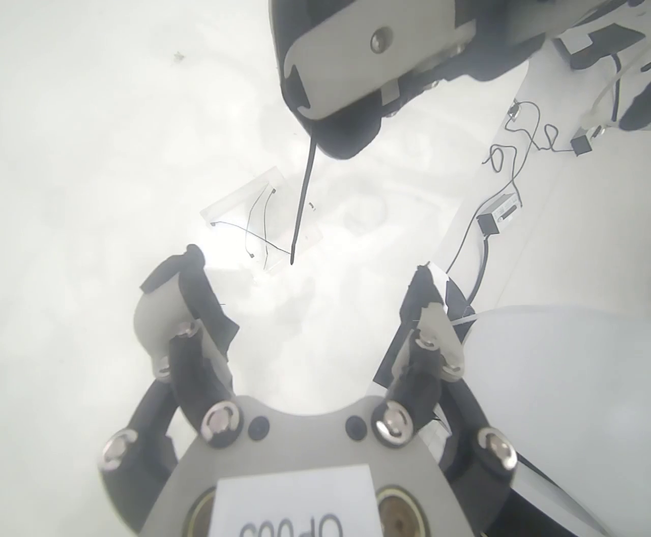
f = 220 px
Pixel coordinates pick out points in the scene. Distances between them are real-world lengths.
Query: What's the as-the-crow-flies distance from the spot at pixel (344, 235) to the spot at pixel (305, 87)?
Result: Approx. 0.245 metres
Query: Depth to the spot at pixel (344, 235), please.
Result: Approx. 0.310 metres
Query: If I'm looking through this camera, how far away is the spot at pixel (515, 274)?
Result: Approx. 1.468 metres
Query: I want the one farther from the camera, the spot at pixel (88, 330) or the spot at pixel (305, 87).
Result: The spot at pixel (88, 330)
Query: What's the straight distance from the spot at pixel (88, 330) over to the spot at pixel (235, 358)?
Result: Approx. 0.143 metres
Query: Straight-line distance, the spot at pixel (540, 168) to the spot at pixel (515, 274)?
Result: Approx. 0.738 metres
